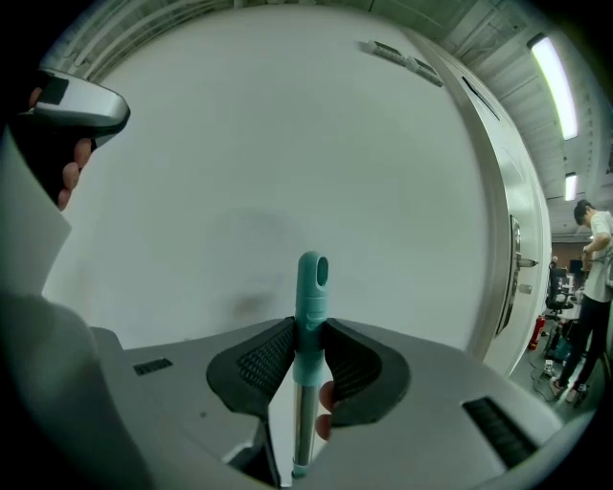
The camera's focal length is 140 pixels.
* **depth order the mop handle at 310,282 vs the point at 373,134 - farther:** The point at 373,134
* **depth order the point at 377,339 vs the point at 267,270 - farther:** The point at 267,270
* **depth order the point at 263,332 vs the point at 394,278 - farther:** The point at 394,278
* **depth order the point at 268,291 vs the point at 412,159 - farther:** The point at 412,159
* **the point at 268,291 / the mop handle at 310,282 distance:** 0.048m
